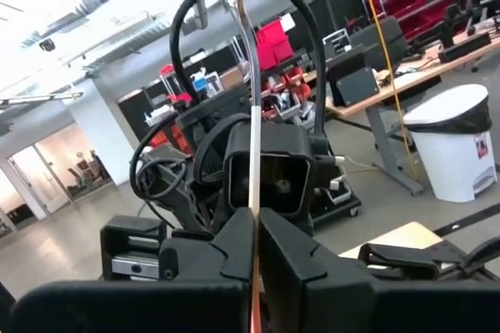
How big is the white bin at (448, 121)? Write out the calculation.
Real size: about 64.1 cm
Edge pixels: (440, 94), (482, 191)
Size in pixels = sqrt((482 - 440)^2 + (191 - 94)^2) = 106 px
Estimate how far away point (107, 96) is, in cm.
501.8
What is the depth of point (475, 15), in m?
2.154
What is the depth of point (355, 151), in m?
3.175
